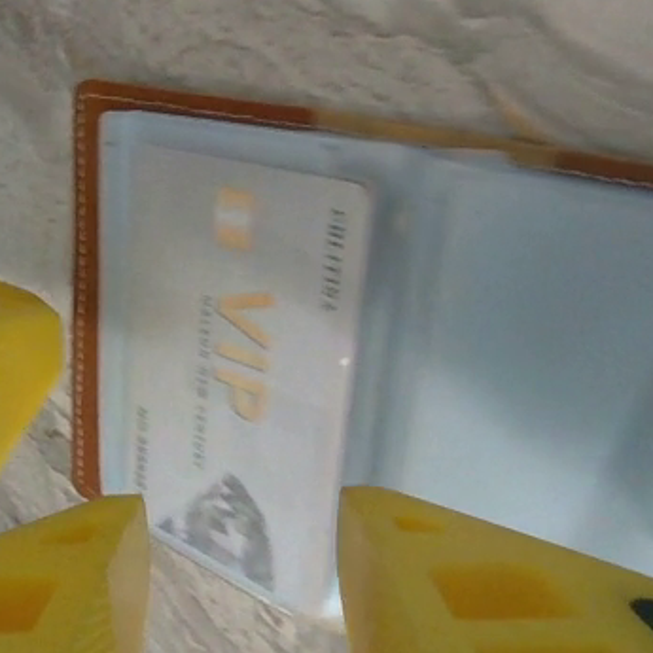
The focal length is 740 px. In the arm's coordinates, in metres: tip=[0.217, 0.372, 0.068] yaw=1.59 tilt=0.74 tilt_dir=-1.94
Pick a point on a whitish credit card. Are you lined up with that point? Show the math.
Whitish credit card: pixel (247, 258)
Where the gripper would land if it went straight down: (389, 425)
Error right in the image ≈ -0.033 m
Error up in the image ≈ 0.024 m
Image right, in the arm's axes = (cos(yaw), sin(yaw)) = (cos(1.59), sin(1.59)) = (-0.019, 1.000)
Image up, in the arm's axes = (-sin(yaw), cos(yaw)) = (-1.000, -0.019)
Move = error right × image right + error up × image up = -0.033 × (-0.019, 1.000) + 0.024 × (-1.000, -0.019) = (-0.023, -0.033) m
Goal = tip + move = (0.217, 0.372) + (-0.023, -0.033) = (0.194, 0.339) m
Distance to move = √((-0.023)² + (-0.033)²) = 0.040 m
Lined up (within 0.02 m)? 0.040 ≥ 0.02, so no
